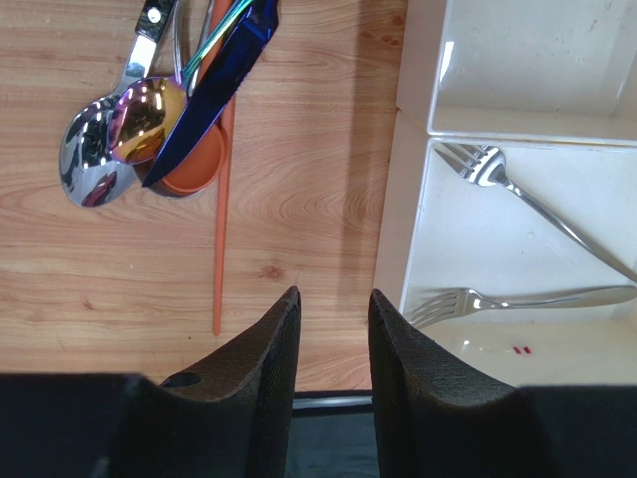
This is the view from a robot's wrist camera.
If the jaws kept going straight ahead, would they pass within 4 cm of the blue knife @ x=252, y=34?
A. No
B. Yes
A
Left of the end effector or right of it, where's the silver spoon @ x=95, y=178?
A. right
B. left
B
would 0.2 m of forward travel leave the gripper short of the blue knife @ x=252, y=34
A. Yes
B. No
B
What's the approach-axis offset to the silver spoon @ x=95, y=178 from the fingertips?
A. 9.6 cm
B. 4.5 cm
A
